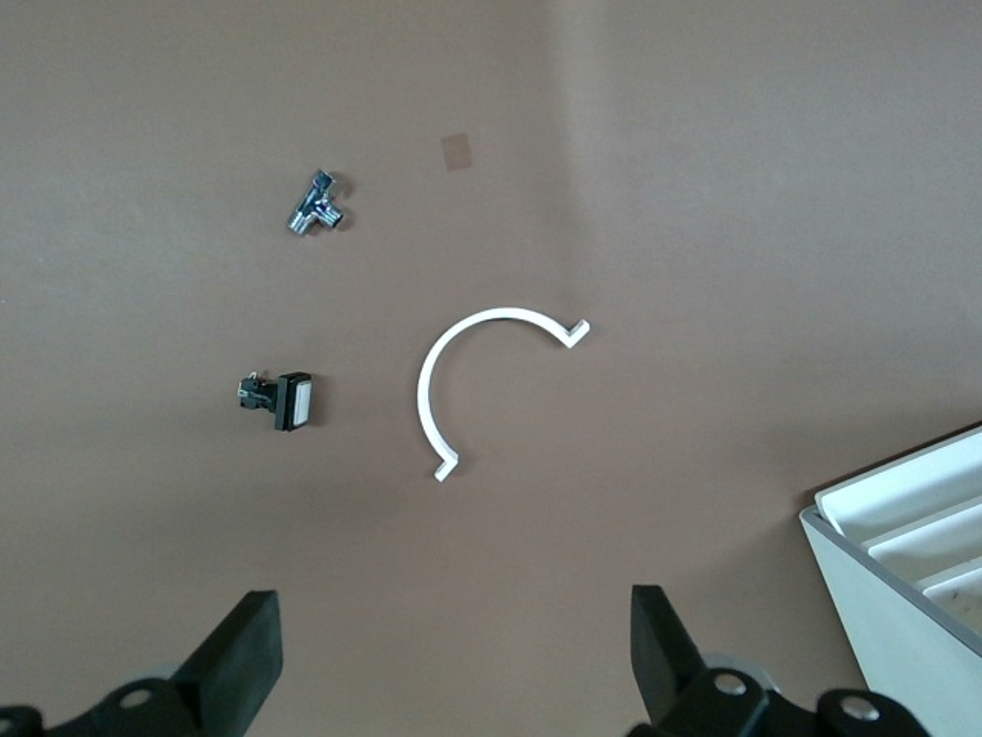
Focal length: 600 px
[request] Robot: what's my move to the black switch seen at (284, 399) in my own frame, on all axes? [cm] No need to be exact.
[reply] left by 18 centimetres, up by 1 centimetre, forward by 37 centimetres
